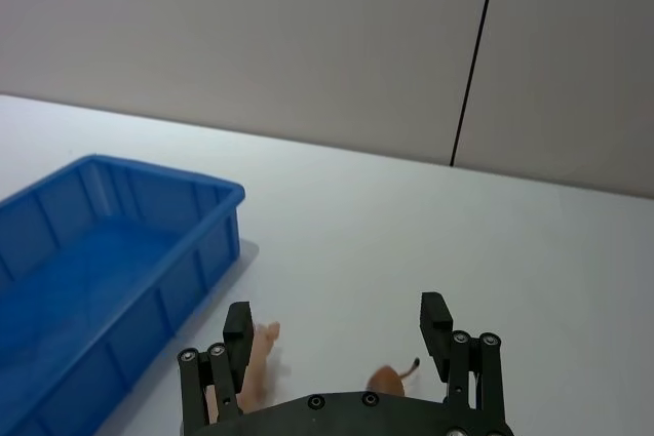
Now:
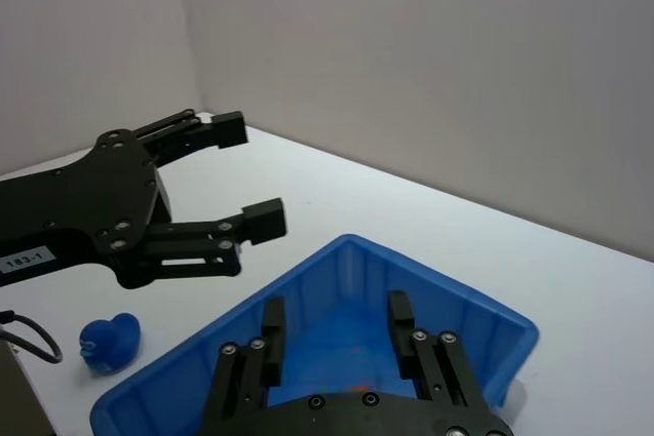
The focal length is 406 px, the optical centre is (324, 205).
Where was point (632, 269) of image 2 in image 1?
[346, 156]
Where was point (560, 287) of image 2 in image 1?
[293, 177]
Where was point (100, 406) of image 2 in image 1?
out of view
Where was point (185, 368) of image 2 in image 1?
out of view
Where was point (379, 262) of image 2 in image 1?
[121, 172]
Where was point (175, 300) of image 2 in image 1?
out of view
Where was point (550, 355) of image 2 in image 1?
[280, 221]
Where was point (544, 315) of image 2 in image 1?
[279, 197]
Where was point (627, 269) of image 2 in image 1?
[343, 157]
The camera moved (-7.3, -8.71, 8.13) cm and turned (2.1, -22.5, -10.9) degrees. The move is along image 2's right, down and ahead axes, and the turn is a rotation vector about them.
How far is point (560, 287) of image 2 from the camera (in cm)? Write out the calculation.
Match in image 1: (293, 177)
Lens distortion: small
Without the rotation = (293, 177) rotated by (-2.1, 22.5, 10.9) degrees = (461, 201)
Disparity in x = 461 - 560 = -99 px
Pixels from centre = 461 - 324 = 137 px
Depth = (focal length * move right - pixels from centre * move ahead) / disparity = (406 * (-7.3) - 137 * 8.13) / (-99) = (-2963.8 - 1113.81) / (-99) = -4077.61 / (-99) = 41.2 cm
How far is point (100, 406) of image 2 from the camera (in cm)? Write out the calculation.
Match in image 1: out of view, so can't triangulate
Depth by eye: about 23.8 cm
